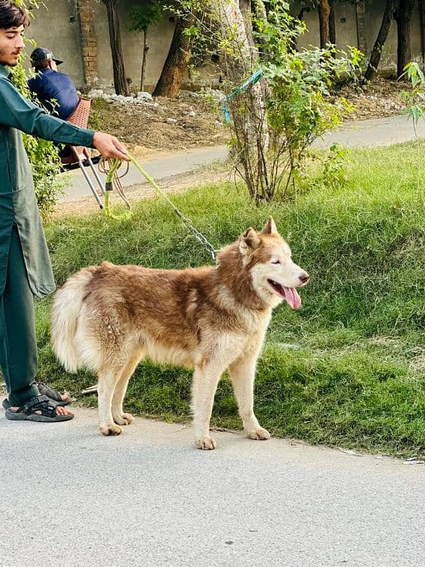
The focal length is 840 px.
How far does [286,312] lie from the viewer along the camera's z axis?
7086 mm

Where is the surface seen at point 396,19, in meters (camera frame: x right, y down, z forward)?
(5.94, -8.55, 26.96)

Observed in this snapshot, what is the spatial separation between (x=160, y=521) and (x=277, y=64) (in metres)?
5.80

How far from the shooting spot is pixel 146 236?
868 centimetres

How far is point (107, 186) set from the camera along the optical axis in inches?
232

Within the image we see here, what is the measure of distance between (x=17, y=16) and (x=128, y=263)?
11.5ft

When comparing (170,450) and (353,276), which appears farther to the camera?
(353,276)

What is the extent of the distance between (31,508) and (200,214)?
17.4 feet

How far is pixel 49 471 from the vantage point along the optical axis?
4748mm

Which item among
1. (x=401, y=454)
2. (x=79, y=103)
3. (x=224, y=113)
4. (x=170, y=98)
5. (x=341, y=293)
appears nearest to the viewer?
(x=401, y=454)

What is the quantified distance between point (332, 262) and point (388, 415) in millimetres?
2502

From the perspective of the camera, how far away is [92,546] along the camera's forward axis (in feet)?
12.3

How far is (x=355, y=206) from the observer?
26.2ft

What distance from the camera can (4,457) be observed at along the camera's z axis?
196 inches

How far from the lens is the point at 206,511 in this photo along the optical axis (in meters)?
4.10

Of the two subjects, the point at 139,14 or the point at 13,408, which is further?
the point at 139,14

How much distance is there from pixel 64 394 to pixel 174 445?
132 centimetres

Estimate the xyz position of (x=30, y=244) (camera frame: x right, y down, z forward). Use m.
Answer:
(-1.20, -0.26, 5.54)

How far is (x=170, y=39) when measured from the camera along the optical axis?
24.6m

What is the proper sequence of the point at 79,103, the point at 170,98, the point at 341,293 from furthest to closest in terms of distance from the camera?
the point at 170,98, the point at 79,103, the point at 341,293

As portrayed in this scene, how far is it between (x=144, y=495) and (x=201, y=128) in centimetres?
1503

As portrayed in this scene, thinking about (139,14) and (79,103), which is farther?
(139,14)

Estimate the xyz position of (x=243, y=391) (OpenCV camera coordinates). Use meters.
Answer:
(0.19, 0.68, 5.27)
